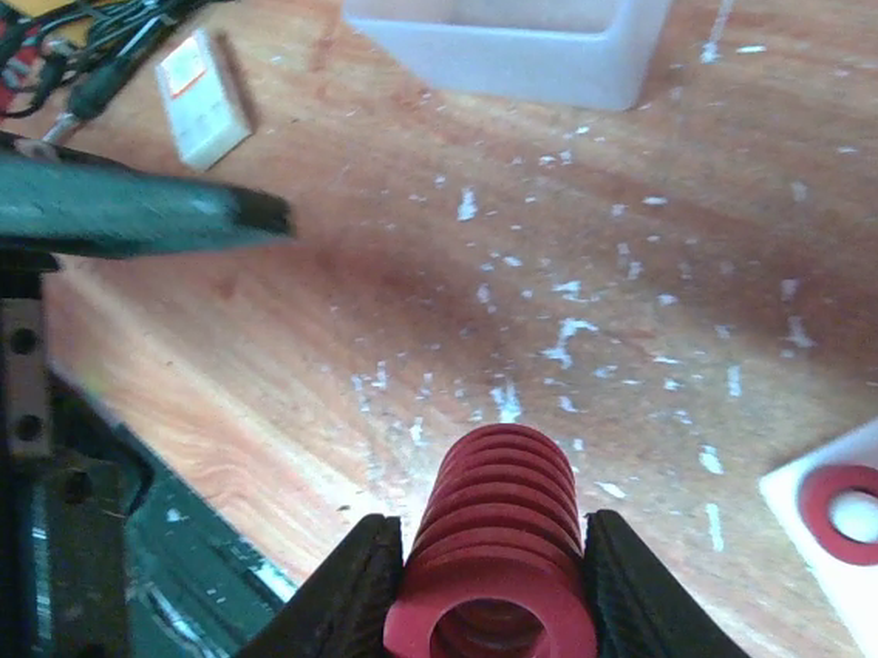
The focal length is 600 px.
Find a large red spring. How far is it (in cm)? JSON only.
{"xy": [489, 629], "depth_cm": 9.2}
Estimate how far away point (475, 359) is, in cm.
31.1
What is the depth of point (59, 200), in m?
0.08
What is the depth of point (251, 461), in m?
0.35
